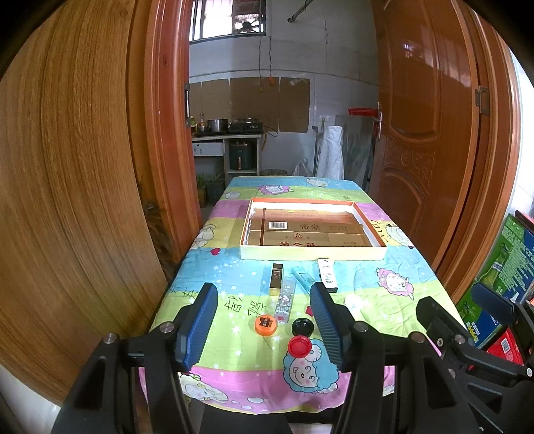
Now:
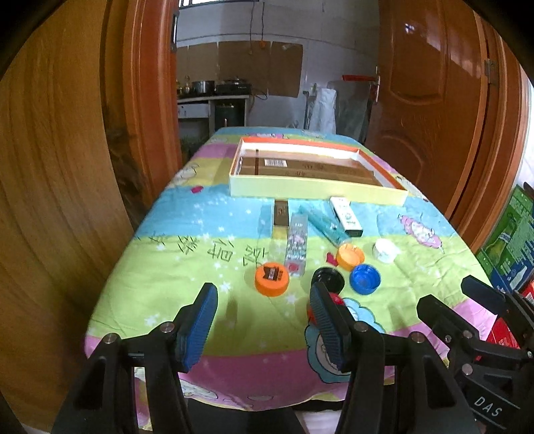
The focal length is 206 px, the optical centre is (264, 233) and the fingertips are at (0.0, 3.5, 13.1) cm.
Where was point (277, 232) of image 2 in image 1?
[273, 291]
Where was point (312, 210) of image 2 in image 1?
[301, 272]
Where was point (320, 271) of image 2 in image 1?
[298, 320]
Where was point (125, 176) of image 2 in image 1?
[160, 243]
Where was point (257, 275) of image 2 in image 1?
[256, 323]
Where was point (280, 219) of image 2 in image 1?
[275, 282]
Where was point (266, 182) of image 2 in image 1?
[267, 249]
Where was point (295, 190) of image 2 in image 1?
[289, 255]
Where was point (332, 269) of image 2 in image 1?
[307, 319]
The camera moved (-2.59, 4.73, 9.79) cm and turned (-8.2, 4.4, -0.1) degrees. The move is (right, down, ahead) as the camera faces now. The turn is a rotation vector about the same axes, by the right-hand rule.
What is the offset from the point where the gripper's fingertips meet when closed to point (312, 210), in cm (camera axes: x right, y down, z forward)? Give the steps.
Match in image 1: (301, 272)
Lens distortion: too large to triangulate
Depth ~ 25.6 cm
Right of the camera = (x - centre x) * depth / focal length = (312 - 264) * 25.6 / 206 = 6.0 cm
Down from the camera = (y - centre y) * depth / focal length = (210 - 233) * 25.6 / 206 = -2.9 cm
Offset = (right, down, depth) - fingertips = (6.0, -2.9, 25.6) - (0.0, 3.5, 13.1) = (6.0, -6.4, 12.5) cm
If I closed now, would that point be between the fingertips? no
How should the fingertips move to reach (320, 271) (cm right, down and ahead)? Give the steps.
Match in image 1: (298, 320)
Lens distortion: small
With the camera's turn undone = (298, 320) rotated by (8.2, -4.4, 0.1) degrees = (281, 286)
Parallax in x = 281 - 320 = -39 px
Pixels from centre = 281 - 264 = 17 px
Depth = (focal length * move right - pixels from centre * move ahead) / parallax = (206 * (-2.59) - 17 * 9.79) / (-39) = (-533.54 - 166.43) / (-39) = -699.97 / (-39) = 17.9 cm
Right of the camera ~ 5.0 cm
Down from the camera ~ 3.4 cm
Offset = (right, down, depth) - fingertips = (5.0, 3.4, 17.9) - (0.0, 3.5, 13.1) = (5.0, -0.1, 4.8) cm
If I closed now, would that point be between the fingertips? no
